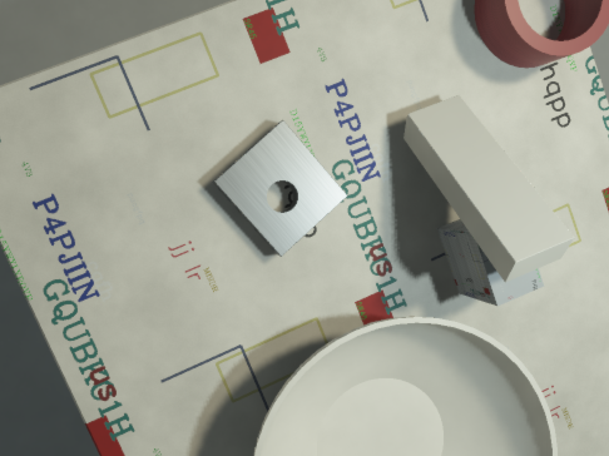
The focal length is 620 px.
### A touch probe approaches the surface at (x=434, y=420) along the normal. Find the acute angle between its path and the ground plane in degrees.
89°

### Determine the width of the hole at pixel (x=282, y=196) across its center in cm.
2.6 cm

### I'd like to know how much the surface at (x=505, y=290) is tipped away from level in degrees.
0°

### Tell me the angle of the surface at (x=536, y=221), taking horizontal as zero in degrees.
38°

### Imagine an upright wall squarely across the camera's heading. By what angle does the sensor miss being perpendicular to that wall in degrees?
13°

